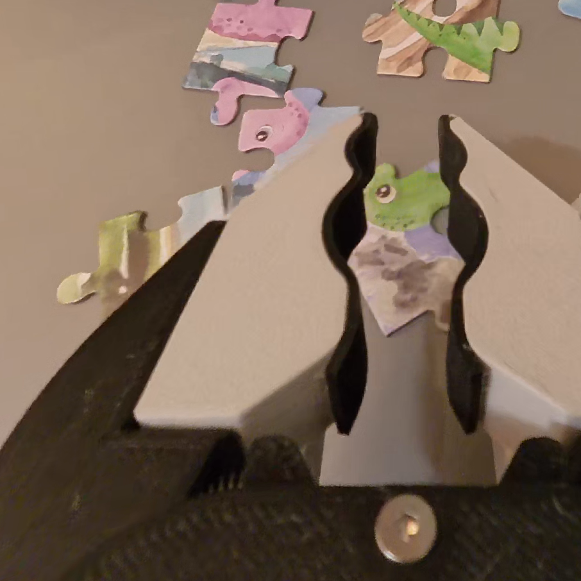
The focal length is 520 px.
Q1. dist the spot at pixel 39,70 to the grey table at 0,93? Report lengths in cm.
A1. My estimate is 1.8 cm.

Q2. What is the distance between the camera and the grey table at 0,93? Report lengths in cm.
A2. Around 24.7 cm.

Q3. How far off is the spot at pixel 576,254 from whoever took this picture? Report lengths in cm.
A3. The depth is 8.0 cm.

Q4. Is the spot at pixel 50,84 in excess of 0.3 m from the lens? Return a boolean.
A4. False

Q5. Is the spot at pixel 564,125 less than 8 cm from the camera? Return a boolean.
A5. False

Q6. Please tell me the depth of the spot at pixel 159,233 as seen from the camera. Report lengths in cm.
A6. It's 20.5 cm away.

